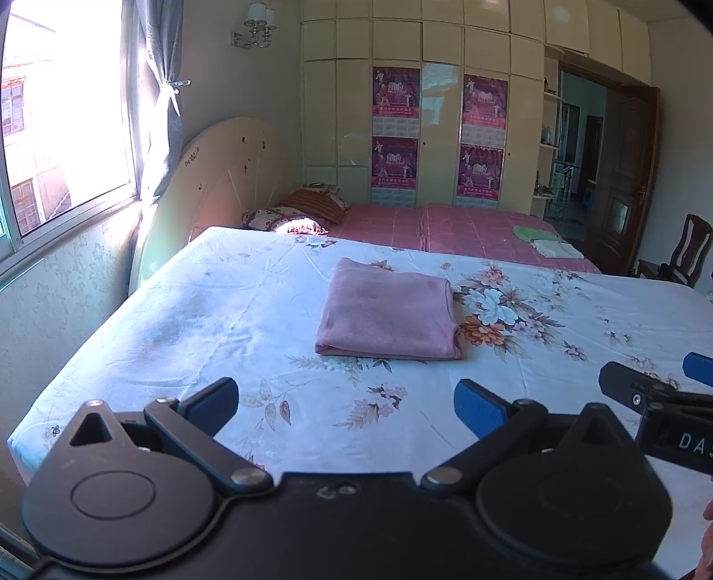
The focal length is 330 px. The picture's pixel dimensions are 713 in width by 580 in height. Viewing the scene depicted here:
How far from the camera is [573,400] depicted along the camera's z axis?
0.431 metres

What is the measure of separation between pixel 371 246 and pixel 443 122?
211.8cm

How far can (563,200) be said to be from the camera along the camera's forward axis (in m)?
3.834

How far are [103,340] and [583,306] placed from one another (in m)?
1.046

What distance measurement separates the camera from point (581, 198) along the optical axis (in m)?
4.222

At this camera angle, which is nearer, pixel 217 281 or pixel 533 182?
pixel 217 281

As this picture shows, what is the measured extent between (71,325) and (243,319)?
65.4 centimetres

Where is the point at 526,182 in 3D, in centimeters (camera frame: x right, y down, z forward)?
(158.2, -107.9, 252.5)

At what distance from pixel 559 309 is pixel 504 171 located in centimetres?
236.0

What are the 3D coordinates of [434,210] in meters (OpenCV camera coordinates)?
(0.569, -0.614, 2.105)

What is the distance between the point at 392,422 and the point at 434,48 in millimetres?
2815

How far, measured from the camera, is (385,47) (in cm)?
209.9

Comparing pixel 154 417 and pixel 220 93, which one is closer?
pixel 154 417

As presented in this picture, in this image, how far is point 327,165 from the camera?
2.721 metres

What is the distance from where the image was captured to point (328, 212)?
78.82 inches

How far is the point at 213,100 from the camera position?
1.291m

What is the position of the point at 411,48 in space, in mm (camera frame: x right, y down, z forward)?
(511, -2058, 2071)

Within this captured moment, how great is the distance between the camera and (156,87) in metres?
0.886

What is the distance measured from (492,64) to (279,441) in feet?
9.750

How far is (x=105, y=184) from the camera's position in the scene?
0.874 m

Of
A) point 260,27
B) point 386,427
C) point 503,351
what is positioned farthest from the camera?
point 260,27

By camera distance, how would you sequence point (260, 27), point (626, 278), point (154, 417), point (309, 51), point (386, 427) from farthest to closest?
point (309, 51) → point (260, 27) → point (626, 278) → point (386, 427) → point (154, 417)

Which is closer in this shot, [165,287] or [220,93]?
[165,287]
